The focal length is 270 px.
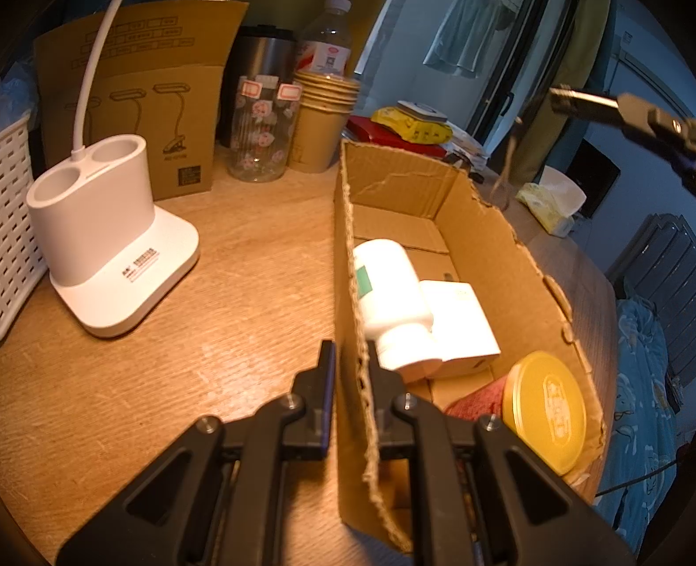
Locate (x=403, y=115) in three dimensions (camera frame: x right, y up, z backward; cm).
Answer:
(9.0, 27.0, -37.0)

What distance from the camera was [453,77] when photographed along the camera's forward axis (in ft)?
4.800

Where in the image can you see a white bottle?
(388,297)

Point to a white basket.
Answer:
(11, 226)

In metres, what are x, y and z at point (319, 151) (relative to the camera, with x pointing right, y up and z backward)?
(-0.032, 0.146, -0.275)

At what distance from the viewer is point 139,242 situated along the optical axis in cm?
14.1

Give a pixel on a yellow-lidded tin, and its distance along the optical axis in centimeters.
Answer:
(545, 405), 7.8 centimeters

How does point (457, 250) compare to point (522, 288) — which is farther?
point (457, 250)

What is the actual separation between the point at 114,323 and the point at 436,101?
2.328 metres

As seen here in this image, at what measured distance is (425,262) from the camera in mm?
228

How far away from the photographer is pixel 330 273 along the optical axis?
195 mm

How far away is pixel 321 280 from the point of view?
0.187 metres

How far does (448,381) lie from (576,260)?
1.594ft

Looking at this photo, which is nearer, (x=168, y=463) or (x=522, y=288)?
(x=168, y=463)

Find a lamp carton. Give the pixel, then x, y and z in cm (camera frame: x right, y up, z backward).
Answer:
(143, 107), at (-15.2, 13.1, -12.5)

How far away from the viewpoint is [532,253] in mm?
339

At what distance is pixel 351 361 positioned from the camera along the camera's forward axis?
4.00 inches

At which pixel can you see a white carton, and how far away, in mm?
(463, 324), 151 mm

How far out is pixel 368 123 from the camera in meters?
0.389

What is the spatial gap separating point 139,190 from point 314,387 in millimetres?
160

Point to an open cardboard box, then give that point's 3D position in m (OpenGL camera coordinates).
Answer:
(488, 244), at (0.113, 0.031, -0.196)

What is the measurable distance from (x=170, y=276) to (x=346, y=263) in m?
0.105

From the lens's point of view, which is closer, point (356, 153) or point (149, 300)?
point (149, 300)
